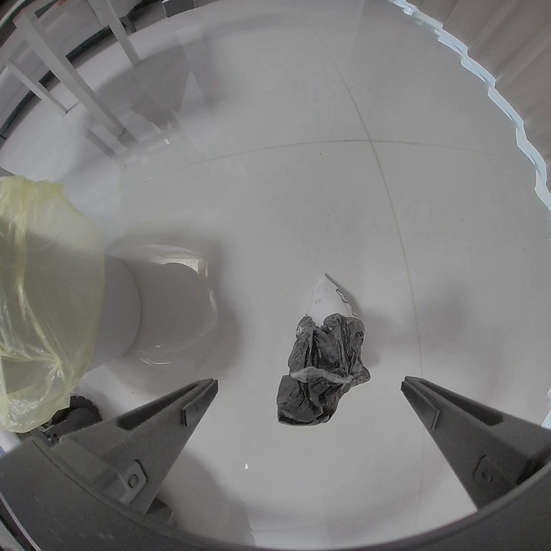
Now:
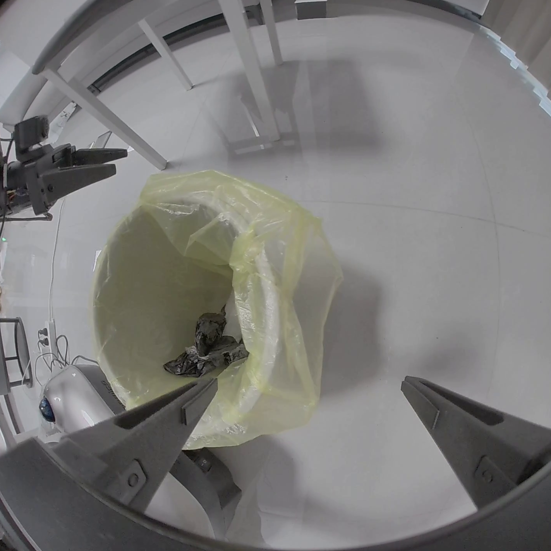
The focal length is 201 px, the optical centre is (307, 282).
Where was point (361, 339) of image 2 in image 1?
[215, 314]
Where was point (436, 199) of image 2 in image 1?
[284, 133]
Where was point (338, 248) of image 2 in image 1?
[172, 219]
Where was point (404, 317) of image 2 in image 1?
[261, 275]
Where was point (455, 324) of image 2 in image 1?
[337, 269]
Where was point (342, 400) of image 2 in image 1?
[219, 392]
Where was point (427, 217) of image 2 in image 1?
[272, 154]
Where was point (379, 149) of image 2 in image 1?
[216, 105]
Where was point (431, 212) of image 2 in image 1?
[277, 148]
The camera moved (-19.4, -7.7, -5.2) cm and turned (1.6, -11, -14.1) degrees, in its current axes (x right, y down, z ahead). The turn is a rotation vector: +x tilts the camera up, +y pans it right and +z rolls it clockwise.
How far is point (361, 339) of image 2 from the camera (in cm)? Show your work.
Same point in image 1: (215, 314)
Lens distortion: too large to triangulate
Depth ≈ 36.3 cm
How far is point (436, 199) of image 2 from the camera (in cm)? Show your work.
Same point in image 1: (284, 133)
Lens distortion: too large to triangulate
Depth ≈ 36.8 cm
